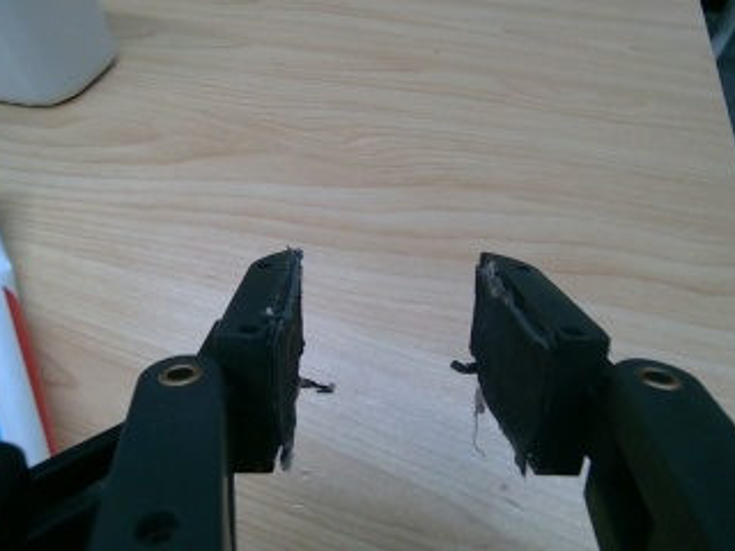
* **viewer distance to the spot at pixel column 42, row 448:** 13.5 cm
* **closest to lens, the spot at pixel column 437, row 111 or the spot at pixel column 584, row 49:** the spot at pixel column 437, row 111
* **the spot at pixel column 458, row 148 distance from viewpoint:** 24.4 cm
